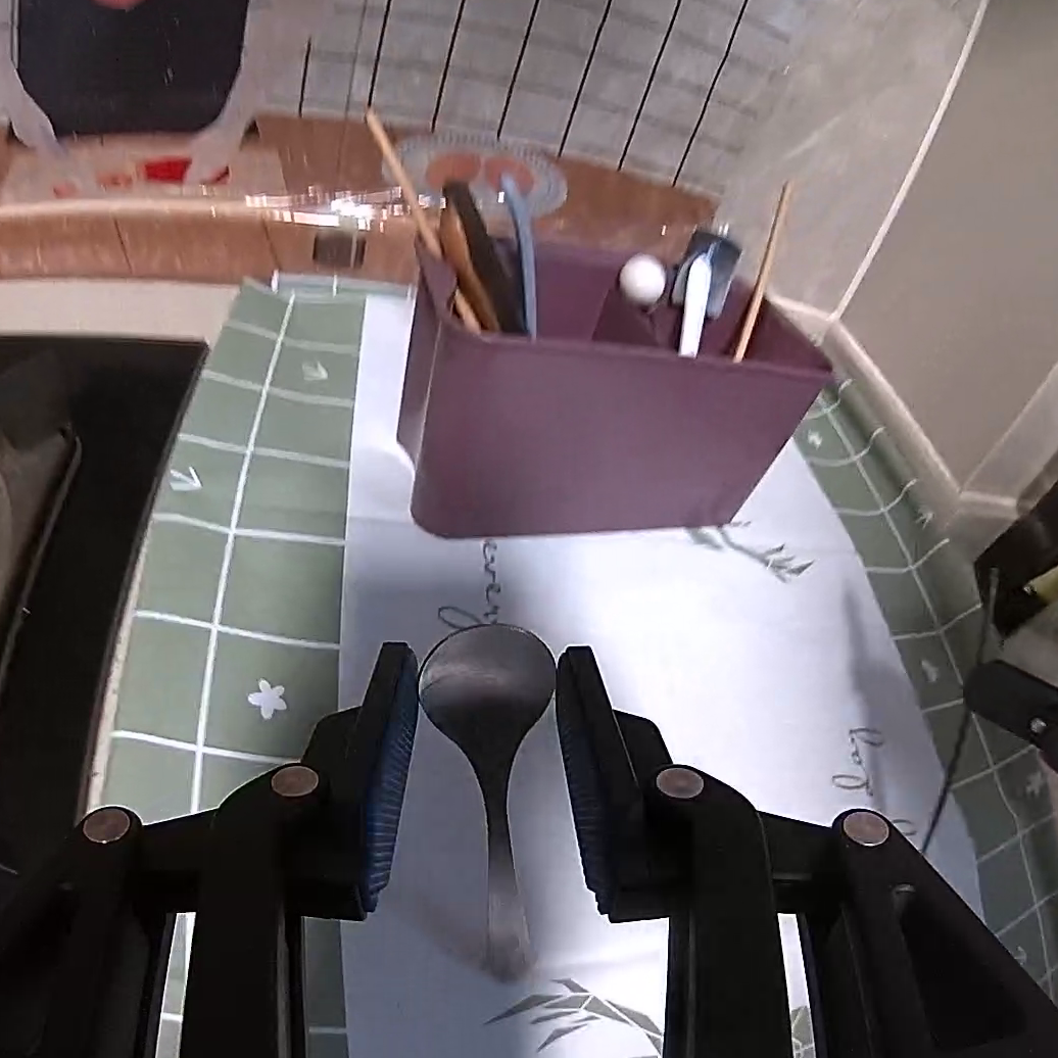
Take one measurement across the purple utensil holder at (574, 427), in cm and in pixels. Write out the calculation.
True size: about 13.3 cm
Opposite edges: (608, 251), (620, 529)
Size in the image = sqrt((620 - 608)^2 + (529 - 251)^2) = 278 px
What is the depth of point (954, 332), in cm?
33.1
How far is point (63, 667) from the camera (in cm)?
19.0
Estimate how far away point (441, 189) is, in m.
0.363
